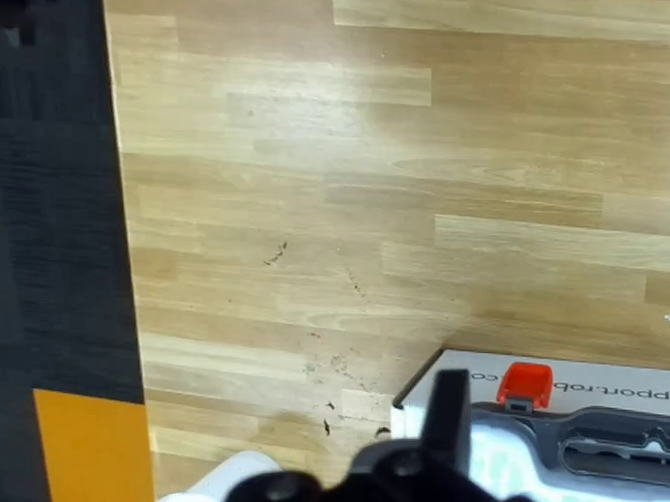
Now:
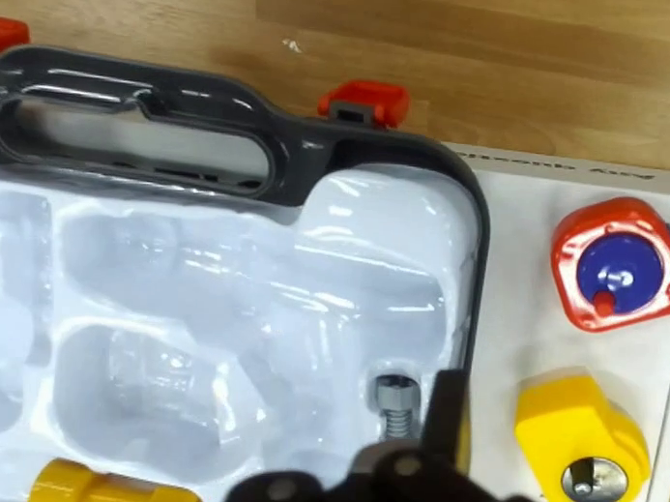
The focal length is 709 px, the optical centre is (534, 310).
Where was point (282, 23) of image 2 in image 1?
[665, 304]
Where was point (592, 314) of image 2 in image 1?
out of view
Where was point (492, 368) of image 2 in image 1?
out of view
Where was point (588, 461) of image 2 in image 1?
out of view
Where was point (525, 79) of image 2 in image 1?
out of view
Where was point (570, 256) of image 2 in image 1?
out of view
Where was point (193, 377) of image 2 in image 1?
out of view
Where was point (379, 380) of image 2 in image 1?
out of view
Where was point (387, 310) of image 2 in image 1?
out of view
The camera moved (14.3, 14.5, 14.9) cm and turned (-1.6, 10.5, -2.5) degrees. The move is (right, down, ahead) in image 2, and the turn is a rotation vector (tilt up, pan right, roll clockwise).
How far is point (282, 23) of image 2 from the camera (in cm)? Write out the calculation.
In image 1: (665, 304)
Lens distortion: small
Corrected for the turn = (665, 304) rotated by (1.6, -10.5, 2.5) degrees = (534, 287)
Disparity in y = 287 - 23 = 264 px
Pixels from centre = 287 - 310 = -23 px
Depth = (focal length * move down - pixels from centre * move ahead) / disparity = (709 * 14.5 - (-23) * 14.9) / 264 = (10280.5 - (-342.7)) / 264 = 10623.2 / 264 = 40.2 cm
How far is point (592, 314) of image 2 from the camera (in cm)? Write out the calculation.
In image 1: out of view, so can't triangulate
Depth by eye ≈ 30.6 cm
